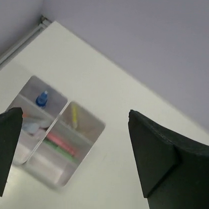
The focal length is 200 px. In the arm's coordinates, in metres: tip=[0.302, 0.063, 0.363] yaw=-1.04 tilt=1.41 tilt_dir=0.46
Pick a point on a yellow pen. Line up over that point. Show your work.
Yellow pen: pixel (74, 115)
Spot straight below the gripper: (19, 170)
Offset right in the picture ≈ 0.088 m
Offset up in the picture ≈ 0.107 m
Picture right, in the arm's axes = (cos(yaw), sin(yaw)) = (cos(-1.04), sin(-1.04)) = (0.506, -0.862)
Picture up, in the arm's axes = (-sin(yaw), cos(yaw)) = (0.862, 0.506)
Move = offset right × picture right + offset up × picture up = 0.088 × (0.506, -0.862) + 0.107 × (0.862, 0.506) = (0.137, -0.022) m
Goal = tip + move = (0.302, 0.063) + (0.137, -0.022) = (0.439, 0.041) m
Distance to move = √(0.137² + (-0.022)²) = 0.139 m
Lined up before moving (within 0.02 m)? 0.139 ≥ 0.02, so no
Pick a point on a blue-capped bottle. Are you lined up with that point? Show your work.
Blue-capped bottle: pixel (42, 98)
Spot straight below the gripper: (19, 170)
Offset right in the picture ≈ 0.012 m
Offset up in the picture ≈ 0.123 m
Picture right, in the arm's axes = (cos(yaw), sin(yaw)) = (cos(-1.04), sin(-1.04)) = (0.506, -0.862)
Picture up, in the arm's axes = (-sin(yaw), cos(yaw)) = (0.862, 0.506)
Move = offset right × picture right + offset up × picture up = 0.012 × (0.506, -0.862) + 0.123 × (0.862, 0.506) = (0.112, 0.052) m
Goal = tip + move = (0.302, 0.063) + (0.112, 0.052) = (0.414, 0.115) m
Distance to move = √(0.112² + 0.052²) = 0.123 m
Lined up (within 0.02 m)? 0.123 ≥ 0.02, so no
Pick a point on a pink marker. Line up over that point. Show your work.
Pink marker: pixel (58, 144)
Spot straight below the gripper: (19, 170)
Offset right in the picture ≈ 0.077 m
Offset up in the picture ≈ 0.060 m
Picture right, in the arm's axes = (cos(yaw), sin(yaw)) = (cos(-1.04), sin(-1.04)) = (0.506, -0.862)
Picture up, in the arm's axes = (-sin(yaw), cos(yaw)) = (0.862, 0.506)
Move = offset right × picture right + offset up × picture up = 0.077 × (0.506, -0.862) + 0.060 × (0.862, 0.506) = (0.091, -0.036) m
Goal = tip + move = (0.302, 0.063) + (0.091, -0.036) = (0.393, 0.027) m
Distance to move = √(0.091² + (-0.036)²) = 0.098 m
Lined up before moving (within 0.02 m)? 0.098 ≥ 0.02, so no
